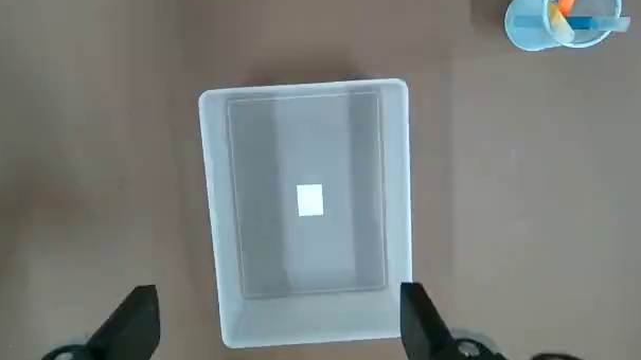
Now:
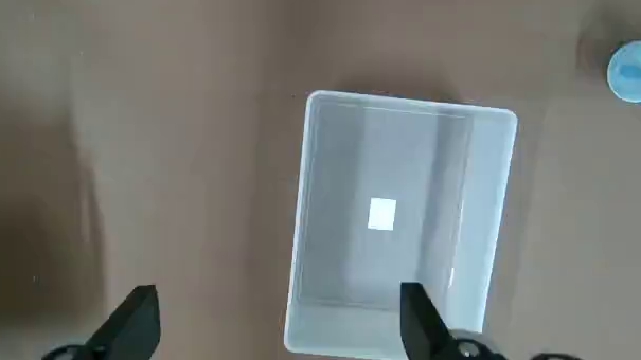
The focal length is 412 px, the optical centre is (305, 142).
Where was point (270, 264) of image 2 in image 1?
[211, 266]
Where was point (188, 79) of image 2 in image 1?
[95, 100]
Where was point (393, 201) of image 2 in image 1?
[319, 185]
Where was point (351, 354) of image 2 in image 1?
[290, 341]
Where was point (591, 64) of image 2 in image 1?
[489, 20]
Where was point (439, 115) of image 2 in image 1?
[348, 95]
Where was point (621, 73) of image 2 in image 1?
[515, 24]
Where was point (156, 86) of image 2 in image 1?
[66, 112]
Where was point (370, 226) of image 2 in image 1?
[301, 213]
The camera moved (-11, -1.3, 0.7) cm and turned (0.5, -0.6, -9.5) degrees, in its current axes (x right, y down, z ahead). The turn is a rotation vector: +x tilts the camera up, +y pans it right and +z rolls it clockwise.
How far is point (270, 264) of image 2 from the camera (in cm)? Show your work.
In image 1: (211, 266)
Lens distortion: small
With the camera's turn undone = (211, 266) rotated by (-0.5, 0.6, 9.5) degrees = (196, 253)
Shift in x = 196 - 270 = -74 px
Pixels from centre = 196 - 305 = -109 px
Depth = (focal length · move right - pixels from centre · move ahead) / shift = (412 · (-11) - (-109) · 0.7) / (-74) = (-4532 - (-76.3)) / (-74) = -4455.7 / (-74) = 60.2 cm
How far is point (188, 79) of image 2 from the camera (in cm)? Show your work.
In image 1: (95, 100)
Lens distortion: small
With the camera's turn undone = (95, 100) rotated by (-0.5, 0.6, 9.5) degrees = (110, 70)
Shift in x = 110 - 188 = -78 px
Pixels from centre = 110 - 305 = -195 px
Depth = (focal length · move right - pixels from centre · move ahead) / shift = (412 · (-11) - (-195) · 0.7) / (-78) = (-4532 - (-136.5)) / (-78) = -4395.5 / (-78) = 56.4 cm
